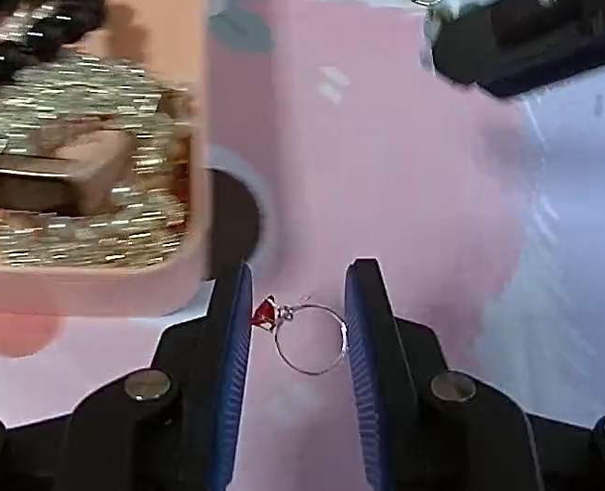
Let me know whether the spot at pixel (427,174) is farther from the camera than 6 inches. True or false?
true
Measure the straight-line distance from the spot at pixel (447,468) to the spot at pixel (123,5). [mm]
222 millimeters
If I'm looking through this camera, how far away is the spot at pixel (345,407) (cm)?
17.7 centimeters
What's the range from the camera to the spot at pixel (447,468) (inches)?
2.8 inches
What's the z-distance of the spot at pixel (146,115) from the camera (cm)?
16.5 centimeters
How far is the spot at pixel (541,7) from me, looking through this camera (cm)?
10.4 centimeters
